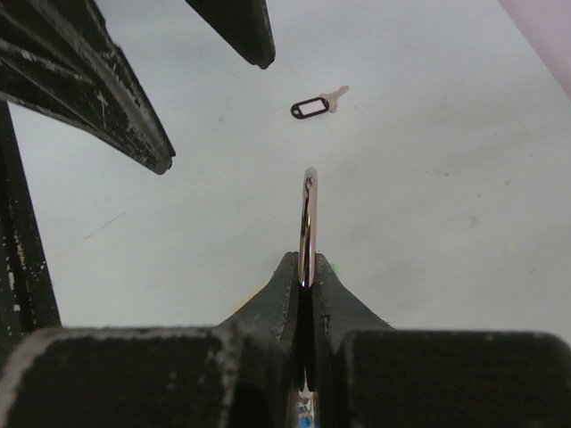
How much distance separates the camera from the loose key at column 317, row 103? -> Estimated at 45.9 cm.
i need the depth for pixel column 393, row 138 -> Its depth is about 46.1 cm.
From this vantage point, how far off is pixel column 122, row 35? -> About 45.1 cm from the camera.
